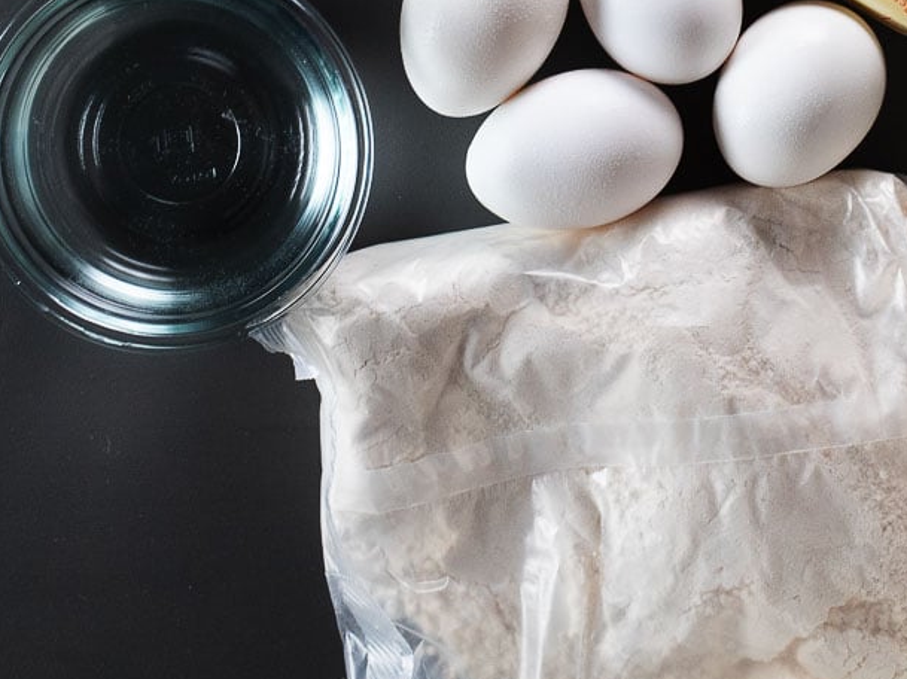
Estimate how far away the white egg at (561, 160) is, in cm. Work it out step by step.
Edges: (467, 149), (683, 149)
Real size: about 5.7 cm
Size in the image = 683 - 467 = 216 px
Focal length: about 1900 px
Depth = focal length * real size / size in the image = 1900 * 5.7 / 216 = 50.1 cm
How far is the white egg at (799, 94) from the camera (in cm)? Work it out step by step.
Edges: (800, 2), (800, 185)
Real size: about 4.9 cm
Size in the image = 185 - 2 = 183 px
Depth = focal length * real size / size in the image = 1900 * 4.9 / 183 = 50.9 cm
